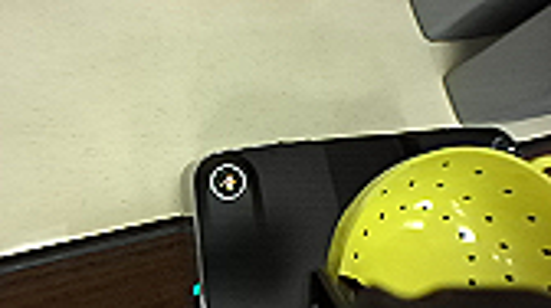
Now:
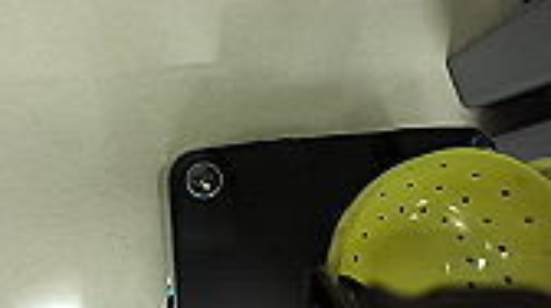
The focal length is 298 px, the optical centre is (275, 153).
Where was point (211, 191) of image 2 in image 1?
[235, 193]
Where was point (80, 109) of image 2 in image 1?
[106, 116]
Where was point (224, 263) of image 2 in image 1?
[249, 264]
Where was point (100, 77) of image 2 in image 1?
[124, 84]
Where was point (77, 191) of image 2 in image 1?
[104, 194]
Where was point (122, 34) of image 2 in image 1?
[145, 42]
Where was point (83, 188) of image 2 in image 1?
[110, 191]
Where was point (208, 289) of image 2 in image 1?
[234, 289]
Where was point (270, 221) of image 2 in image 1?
[293, 222]
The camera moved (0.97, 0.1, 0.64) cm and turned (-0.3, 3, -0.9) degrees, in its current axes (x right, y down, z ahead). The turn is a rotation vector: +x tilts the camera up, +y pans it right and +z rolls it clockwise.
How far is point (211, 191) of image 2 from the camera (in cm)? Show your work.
In image 1: (235, 193)
Lens distortion: small
Without the rotation = (235, 193) rotated by (0.3, -3, 0.9) degrees = (218, 191)
Shift in x = 218 − 211 = 7 px, too small to triangulate
Depth ≈ 45.0 cm
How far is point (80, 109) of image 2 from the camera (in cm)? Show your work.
In image 1: (106, 116)
Lens distortion: small
Without the rotation = (106, 116) rotated by (0.3, -3, 0.9) degrees = (85, 110)
Shift in x = 85 − 80 = 5 px, too small to triangulate
Depth ≈ 72.4 cm
